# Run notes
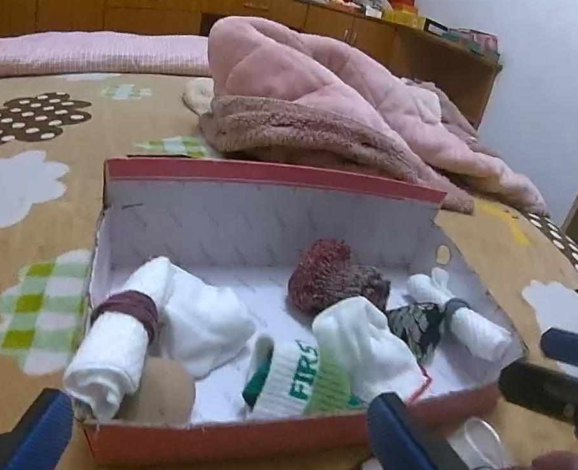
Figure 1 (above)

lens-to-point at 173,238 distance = 11.1 in
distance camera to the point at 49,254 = 10.7 in
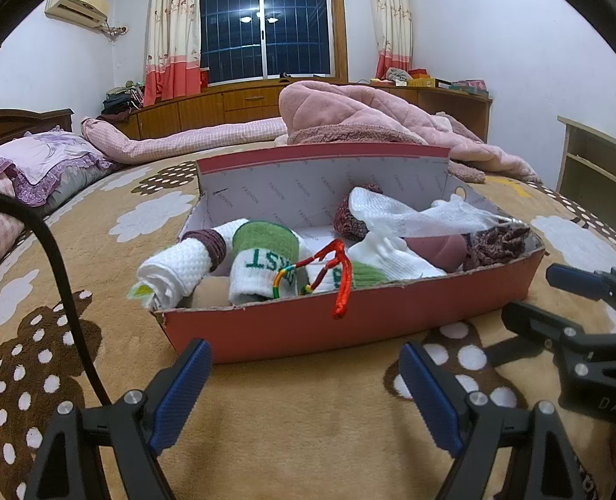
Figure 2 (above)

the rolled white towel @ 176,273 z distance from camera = 5.1 in
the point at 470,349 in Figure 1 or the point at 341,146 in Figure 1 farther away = the point at 341,146 in Figure 1
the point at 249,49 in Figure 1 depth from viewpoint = 17.8 in
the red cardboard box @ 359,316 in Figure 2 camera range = 5.4 in
